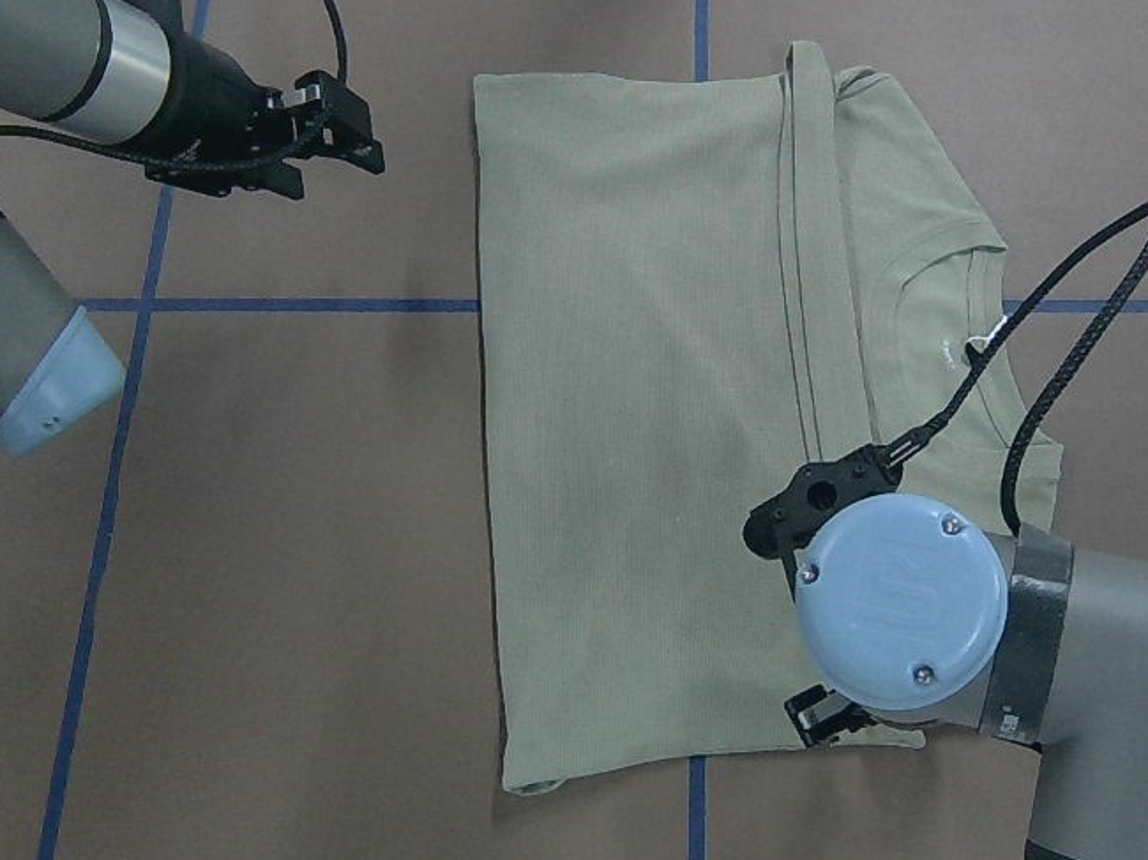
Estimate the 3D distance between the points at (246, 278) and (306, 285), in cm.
4.4
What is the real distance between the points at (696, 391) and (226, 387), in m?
0.331
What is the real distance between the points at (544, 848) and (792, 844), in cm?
15.3
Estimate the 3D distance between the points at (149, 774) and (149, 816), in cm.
2.6
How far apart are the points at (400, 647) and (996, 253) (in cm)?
50.6
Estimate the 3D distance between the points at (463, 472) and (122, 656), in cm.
24.7
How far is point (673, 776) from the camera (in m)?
0.784
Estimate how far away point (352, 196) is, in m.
0.930
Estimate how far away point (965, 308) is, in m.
0.890
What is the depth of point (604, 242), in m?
0.902
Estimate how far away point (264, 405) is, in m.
0.865
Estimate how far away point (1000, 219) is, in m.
0.927
